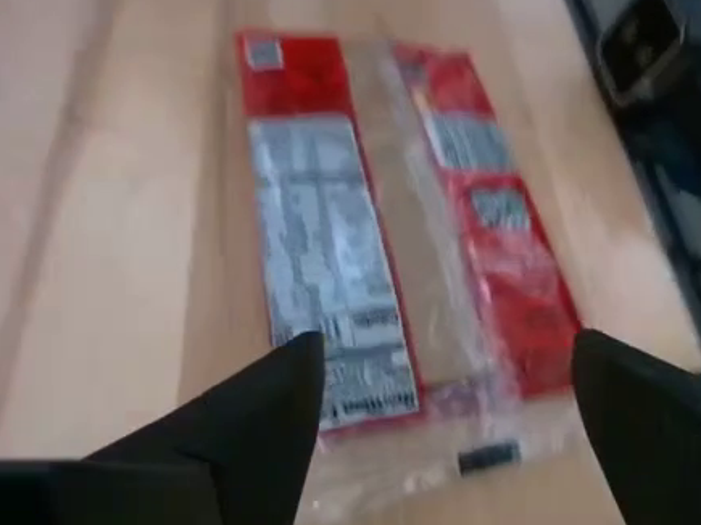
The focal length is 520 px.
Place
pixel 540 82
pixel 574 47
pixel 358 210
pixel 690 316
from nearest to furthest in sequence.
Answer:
1. pixel 358 210
2. pixel 690 316
3. pixel 540 82
4. pixel 574 47

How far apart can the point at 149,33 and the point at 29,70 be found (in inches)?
1.85

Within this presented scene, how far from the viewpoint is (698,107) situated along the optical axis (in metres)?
0.211

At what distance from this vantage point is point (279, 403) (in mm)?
80

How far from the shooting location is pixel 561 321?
0.182m

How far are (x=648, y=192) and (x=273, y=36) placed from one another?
18.0 cm

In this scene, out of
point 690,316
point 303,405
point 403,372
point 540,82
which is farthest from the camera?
point 540,82

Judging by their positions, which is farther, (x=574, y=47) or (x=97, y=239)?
(x=574, y=47)

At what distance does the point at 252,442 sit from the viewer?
0.070 m

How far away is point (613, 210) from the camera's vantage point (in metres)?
0.222

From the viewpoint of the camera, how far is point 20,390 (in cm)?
14.5

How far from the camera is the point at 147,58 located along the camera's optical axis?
0.215 meters

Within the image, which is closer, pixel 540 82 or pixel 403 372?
pixel 403 372

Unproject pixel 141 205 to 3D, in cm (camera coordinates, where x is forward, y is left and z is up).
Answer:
(18.0, 6.9, 1.9)

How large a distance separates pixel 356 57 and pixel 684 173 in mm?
155

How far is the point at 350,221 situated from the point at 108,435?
9.3 cm

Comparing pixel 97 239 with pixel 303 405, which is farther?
pixel 97 239

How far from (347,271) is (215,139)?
78mm

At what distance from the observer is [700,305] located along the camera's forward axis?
20.4 centimetres

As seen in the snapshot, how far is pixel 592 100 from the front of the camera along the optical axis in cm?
26.0

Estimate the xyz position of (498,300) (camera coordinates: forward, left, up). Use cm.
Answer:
(17.8, -5.2, -1.3)

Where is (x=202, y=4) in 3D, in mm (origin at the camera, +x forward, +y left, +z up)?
(238, 65, 115)

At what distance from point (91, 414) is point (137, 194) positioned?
0.242 ft
